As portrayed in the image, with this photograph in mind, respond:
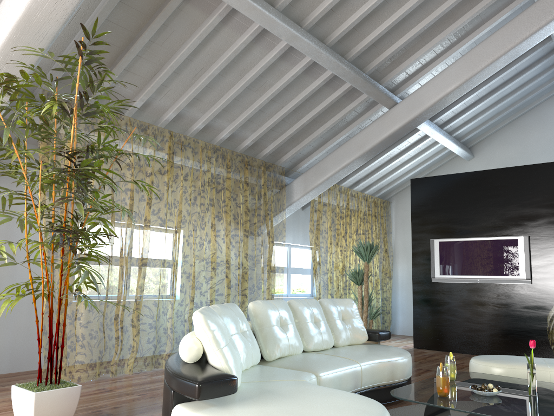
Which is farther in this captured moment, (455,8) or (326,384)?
(455,8)

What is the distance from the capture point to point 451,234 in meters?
7.10

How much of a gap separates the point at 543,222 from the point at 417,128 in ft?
6.89

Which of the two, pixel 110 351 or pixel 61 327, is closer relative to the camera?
pixel 110 351

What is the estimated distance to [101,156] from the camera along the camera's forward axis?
3.13 m

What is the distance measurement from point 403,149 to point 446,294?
8.13 feet

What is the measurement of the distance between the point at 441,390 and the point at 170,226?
25.2ft

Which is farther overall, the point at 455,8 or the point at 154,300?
the point at 154,300

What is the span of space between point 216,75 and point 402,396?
139 inches

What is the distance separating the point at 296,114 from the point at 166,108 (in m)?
1.71

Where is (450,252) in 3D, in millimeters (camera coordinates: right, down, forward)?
(2538, 645, 7024)

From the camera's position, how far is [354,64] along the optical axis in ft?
18.4

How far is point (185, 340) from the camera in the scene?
2.46 metres

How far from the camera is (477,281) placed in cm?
675

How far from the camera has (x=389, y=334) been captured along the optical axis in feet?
14.8

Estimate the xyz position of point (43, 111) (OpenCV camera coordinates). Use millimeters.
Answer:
(-1408, -579, 2894)

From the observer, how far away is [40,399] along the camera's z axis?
2819 mm

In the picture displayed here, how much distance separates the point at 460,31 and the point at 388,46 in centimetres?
96

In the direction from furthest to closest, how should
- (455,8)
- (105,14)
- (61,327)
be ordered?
(61,327) → (455,8) → (105,14)

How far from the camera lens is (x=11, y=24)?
3143mm

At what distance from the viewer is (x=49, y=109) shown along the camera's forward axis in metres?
3.03

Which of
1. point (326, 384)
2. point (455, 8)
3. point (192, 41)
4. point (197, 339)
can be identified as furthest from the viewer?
point (455, 8)

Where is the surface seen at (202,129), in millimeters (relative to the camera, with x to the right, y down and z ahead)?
(-889, -940, 5731)
